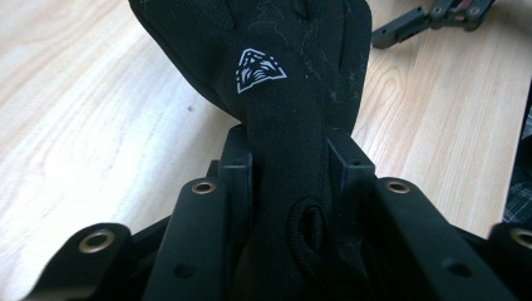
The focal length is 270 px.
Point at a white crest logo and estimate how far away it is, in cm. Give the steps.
Pixel: (259, 69)
Edge pixels: (235, 73), (275, 60)
Size in pixels = √((275 - 235)² + (73 - 60)²) = 42 px
True size ≈ 1.5 cm
Distance = focal length · true size / size in pixels = 270 · 1.5 / 42 = 9.6 cm
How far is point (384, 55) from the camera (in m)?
0.235
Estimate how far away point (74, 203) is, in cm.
15.9
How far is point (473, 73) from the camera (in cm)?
24.5
